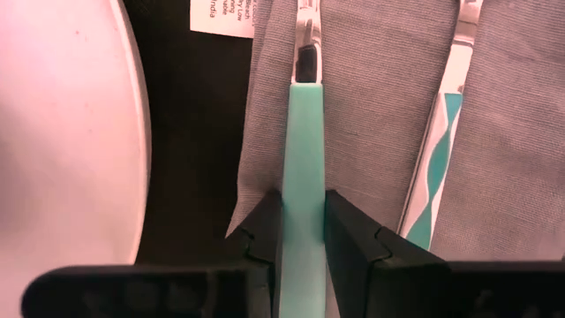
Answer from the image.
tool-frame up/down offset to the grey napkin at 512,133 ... up: 29 millimetres
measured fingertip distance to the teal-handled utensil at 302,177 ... 19 millimetres
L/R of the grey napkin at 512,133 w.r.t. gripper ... right
